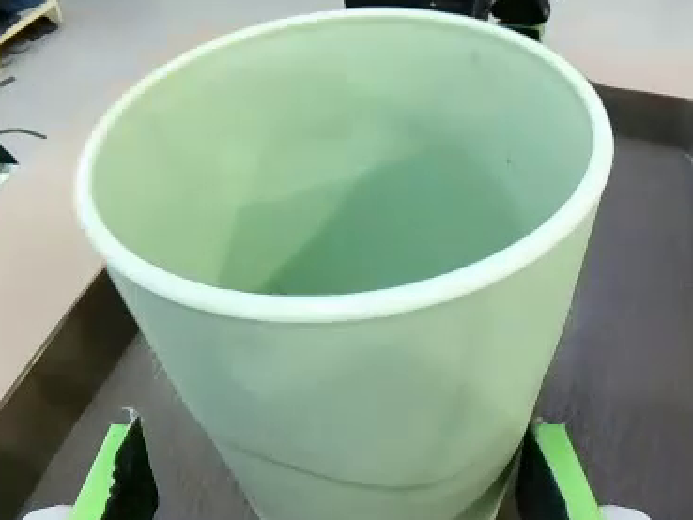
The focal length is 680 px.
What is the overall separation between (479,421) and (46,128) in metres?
2.499

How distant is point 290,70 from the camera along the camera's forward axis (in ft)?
0.409

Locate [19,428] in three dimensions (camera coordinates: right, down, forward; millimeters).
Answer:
(-129, 68, 243)

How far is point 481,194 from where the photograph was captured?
5.11 inches

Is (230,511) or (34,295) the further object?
(34,295)

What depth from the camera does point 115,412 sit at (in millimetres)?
263

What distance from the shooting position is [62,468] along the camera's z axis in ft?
0.802

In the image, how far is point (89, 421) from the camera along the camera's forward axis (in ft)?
0.859

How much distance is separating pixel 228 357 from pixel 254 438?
0.022m

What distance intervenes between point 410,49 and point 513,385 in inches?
2.52

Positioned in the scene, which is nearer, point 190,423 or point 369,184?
point 369,184

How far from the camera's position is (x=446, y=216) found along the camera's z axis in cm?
13.8

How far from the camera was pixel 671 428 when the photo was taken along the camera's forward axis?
0.742 ft

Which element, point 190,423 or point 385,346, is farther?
point 190,423

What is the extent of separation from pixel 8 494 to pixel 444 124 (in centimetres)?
21.6

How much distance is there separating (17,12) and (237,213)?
340.3 centimetres

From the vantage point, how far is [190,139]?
4.71 inches

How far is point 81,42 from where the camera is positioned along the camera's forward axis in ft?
9.416

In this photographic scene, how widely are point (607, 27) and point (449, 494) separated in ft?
8.738

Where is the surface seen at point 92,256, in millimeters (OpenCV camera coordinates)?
(-133, -2, 342)

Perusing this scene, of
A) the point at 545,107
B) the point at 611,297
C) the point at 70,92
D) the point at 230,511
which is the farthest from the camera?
the point at 70,92

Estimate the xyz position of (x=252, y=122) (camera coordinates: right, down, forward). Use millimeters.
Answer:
(-18, -26, 127)

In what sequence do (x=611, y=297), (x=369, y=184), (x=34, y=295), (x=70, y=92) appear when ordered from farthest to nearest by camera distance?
1. (x=70, y=92)
2. (x=34, y=295)
3. (x=611, y=297)
4. (x=369, y=184)
